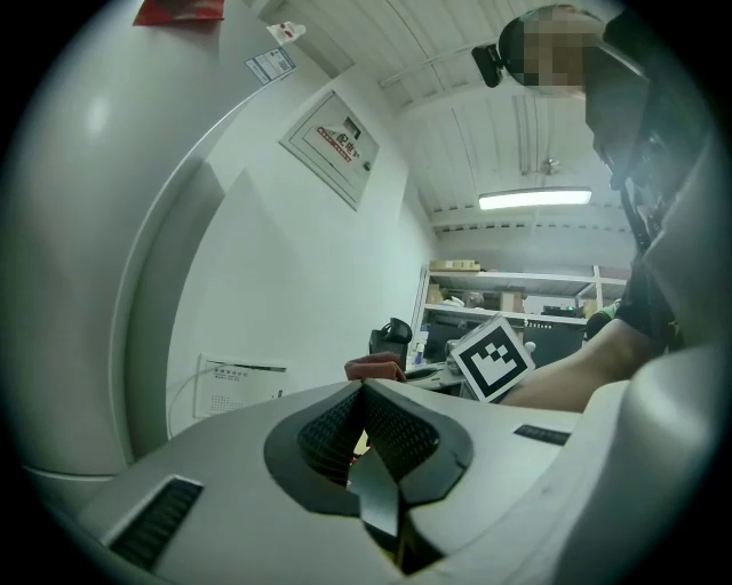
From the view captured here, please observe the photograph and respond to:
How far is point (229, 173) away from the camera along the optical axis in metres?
0.430

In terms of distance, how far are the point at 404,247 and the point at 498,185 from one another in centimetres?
144.6

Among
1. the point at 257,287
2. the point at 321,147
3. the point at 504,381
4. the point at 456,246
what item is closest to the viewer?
the point at 504,381

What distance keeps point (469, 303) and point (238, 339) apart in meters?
2.478

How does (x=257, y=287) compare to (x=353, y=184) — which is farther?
(x=353, y=184)

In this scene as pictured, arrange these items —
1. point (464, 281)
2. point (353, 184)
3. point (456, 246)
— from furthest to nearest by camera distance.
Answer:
point (456, 246) > point (464, 281) > point (353, 184)

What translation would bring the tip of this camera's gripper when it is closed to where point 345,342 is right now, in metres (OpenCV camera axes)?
(-0.103, 0.197, 0.741)

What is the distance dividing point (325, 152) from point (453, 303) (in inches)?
74.58

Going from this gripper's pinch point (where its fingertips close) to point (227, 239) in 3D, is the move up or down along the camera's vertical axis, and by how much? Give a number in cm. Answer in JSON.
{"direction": "up", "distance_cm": 21.3}

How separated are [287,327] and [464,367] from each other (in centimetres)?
60.0

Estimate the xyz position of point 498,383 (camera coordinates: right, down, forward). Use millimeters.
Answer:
(125, 85, 127)

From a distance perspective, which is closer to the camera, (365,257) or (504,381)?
(504,381)

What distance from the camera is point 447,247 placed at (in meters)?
2.675

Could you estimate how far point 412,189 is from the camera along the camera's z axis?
187.5 centimetres

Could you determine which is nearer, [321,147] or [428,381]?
[428,381]

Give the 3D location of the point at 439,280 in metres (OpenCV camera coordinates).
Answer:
(0.995, -0.163, 2.184)

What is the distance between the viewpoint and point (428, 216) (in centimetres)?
233.7

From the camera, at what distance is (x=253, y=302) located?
503 millimetres

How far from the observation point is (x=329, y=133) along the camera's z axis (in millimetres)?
641

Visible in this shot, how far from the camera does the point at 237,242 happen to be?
1.469ft

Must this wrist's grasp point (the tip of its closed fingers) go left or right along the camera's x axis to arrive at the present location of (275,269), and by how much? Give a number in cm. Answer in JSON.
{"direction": "left", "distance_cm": 31.7}

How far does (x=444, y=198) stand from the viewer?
2.086 m

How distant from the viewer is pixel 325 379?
0.758 metres

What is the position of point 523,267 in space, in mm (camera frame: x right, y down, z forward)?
(2312, -363, 1989)

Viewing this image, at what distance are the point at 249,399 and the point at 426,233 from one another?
98.26 inches

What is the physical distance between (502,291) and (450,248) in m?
1.152

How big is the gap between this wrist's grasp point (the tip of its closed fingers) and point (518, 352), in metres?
0.138
